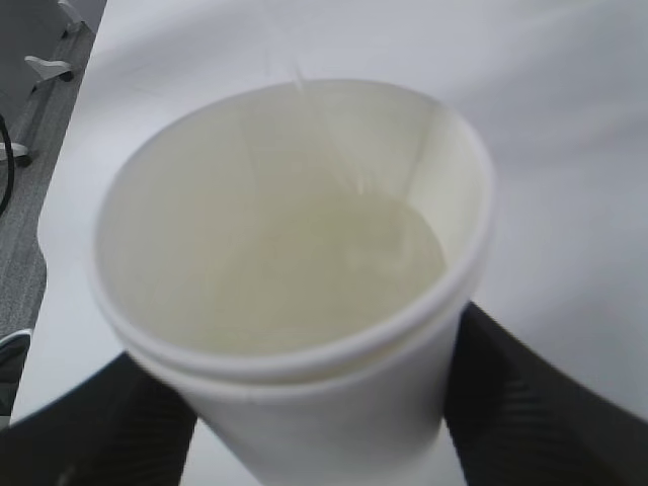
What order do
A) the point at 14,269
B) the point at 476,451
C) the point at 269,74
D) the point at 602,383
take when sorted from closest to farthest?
the point at 476,451 → the point at 602,383 → the point at 269,74 → the point at 14,269

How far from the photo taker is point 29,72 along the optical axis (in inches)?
78.12

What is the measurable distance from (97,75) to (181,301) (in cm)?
43.4

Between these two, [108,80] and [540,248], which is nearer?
[540,248]

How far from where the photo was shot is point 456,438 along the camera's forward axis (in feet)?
0.354

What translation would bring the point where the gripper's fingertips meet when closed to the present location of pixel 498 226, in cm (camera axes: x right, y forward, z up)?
(7.8, 10.1, 2.5)

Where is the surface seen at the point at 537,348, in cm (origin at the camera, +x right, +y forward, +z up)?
(7.9, 18.6, -4.6)

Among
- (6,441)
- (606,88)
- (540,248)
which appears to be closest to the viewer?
(6,441)

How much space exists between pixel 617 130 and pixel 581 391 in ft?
0.612

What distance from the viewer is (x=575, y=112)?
0.241 meters

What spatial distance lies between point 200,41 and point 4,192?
1493 mm

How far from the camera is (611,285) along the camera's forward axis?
19.0 cm

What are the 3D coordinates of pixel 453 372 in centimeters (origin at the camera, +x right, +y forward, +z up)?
(2.7, 10.7, -3.2)

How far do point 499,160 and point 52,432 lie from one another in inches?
8.69

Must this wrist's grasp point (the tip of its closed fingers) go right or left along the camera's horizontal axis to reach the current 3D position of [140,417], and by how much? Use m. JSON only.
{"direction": "left", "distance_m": 0.027}

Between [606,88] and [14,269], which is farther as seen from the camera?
[14,269]

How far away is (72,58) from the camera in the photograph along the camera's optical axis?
1.998 meters

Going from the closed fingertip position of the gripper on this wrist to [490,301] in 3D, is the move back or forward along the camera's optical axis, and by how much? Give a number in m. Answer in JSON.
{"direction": "forward", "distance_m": 0.082}

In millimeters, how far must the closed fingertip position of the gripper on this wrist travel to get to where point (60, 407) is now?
61

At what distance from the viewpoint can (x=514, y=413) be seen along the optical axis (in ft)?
0.261

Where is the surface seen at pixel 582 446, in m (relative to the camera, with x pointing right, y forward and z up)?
(0.033, 0.064, -0.028)

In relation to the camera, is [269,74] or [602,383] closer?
[602,383]

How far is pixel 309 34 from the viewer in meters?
0.371

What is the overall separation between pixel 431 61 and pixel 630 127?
119 mm

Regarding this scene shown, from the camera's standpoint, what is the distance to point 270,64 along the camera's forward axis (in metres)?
0.369

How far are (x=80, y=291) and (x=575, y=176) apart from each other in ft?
0.906

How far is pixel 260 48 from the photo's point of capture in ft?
1.269
